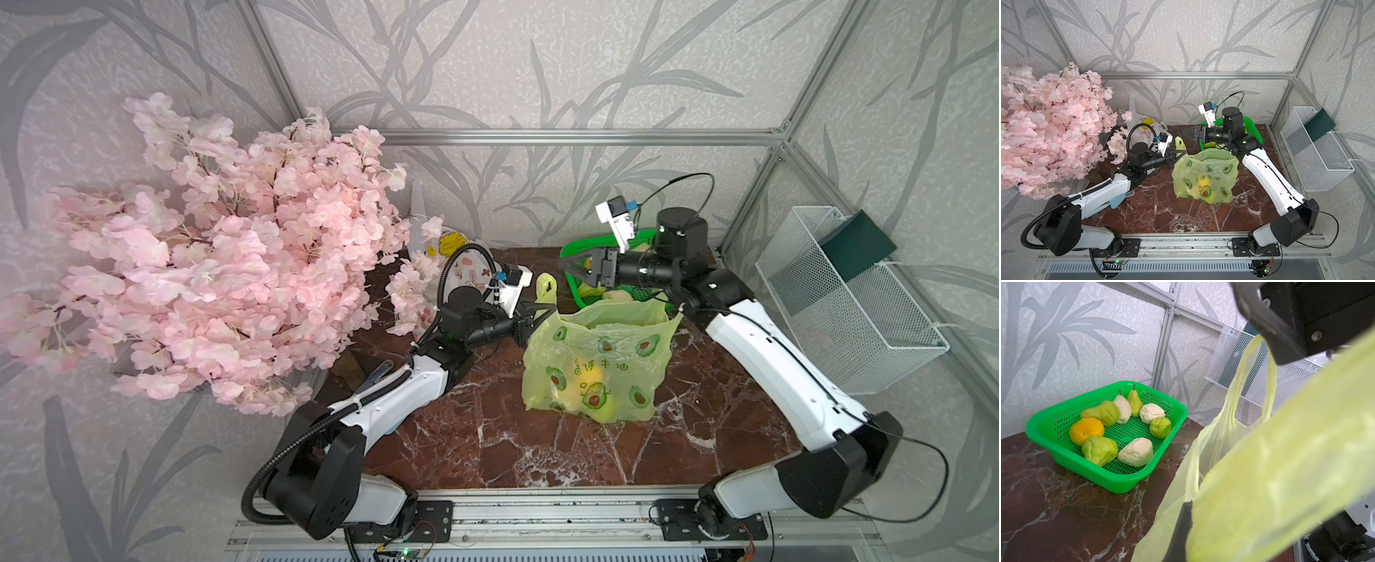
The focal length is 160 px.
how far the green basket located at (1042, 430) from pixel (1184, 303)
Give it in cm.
Estimated: 63.3 cm.

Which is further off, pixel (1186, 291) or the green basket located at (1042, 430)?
It would be pixel (1186, 291).

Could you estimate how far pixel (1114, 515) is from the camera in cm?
The camera is 32.7 cm from pixel (1114, 515).

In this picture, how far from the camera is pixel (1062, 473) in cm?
Depth: 35.8 cm.

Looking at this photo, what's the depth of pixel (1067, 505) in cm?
Close to 31.4 cm.

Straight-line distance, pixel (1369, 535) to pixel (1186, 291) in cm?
Around 85.4 cm, point to point.

